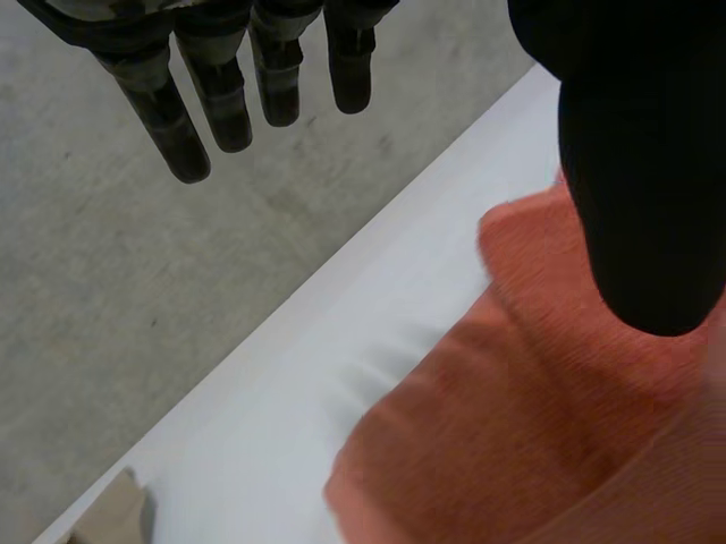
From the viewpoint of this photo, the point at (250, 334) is 621 mm away.
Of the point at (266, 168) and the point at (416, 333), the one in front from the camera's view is the point at (416, 333).
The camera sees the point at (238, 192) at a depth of 612 mm.
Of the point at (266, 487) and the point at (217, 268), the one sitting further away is the point at (217, 268).
